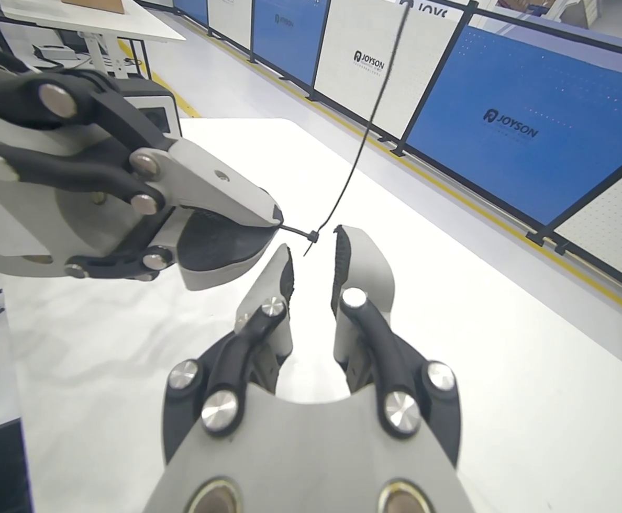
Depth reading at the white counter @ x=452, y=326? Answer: 1.0 ft, roughly.
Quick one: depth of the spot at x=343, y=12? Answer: Its depth is about 6.9 ft.
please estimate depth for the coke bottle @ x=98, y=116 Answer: I can't see the coke bottle here.
